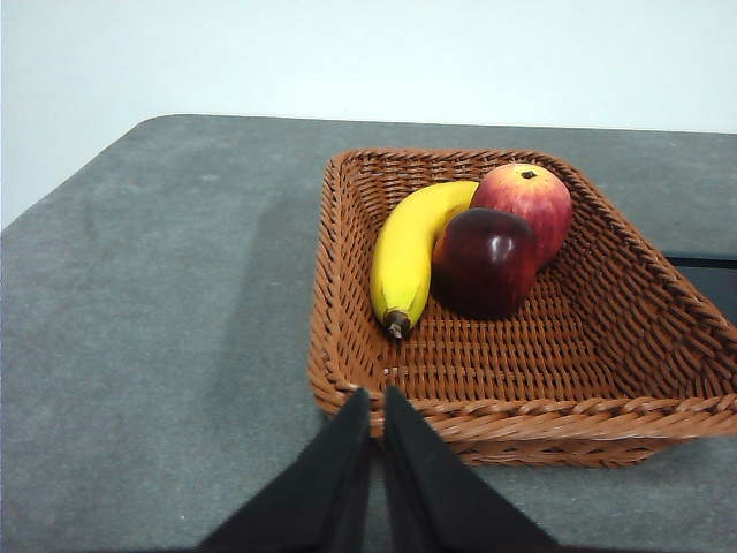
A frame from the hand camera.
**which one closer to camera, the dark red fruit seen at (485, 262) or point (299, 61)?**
The dark red fruit seen at (485, 262)

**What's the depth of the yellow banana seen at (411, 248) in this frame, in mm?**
Approx. 329 millimeters

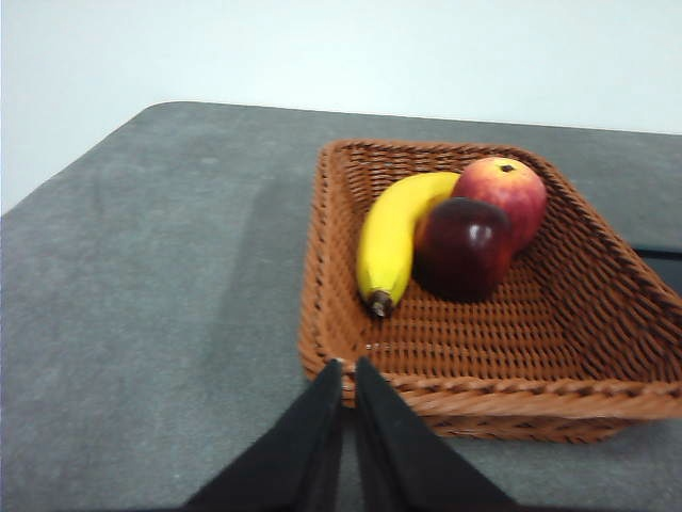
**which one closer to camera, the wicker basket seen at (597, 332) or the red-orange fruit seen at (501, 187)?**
The wicker basket

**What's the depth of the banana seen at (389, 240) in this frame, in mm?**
Approx. 319 millimeters

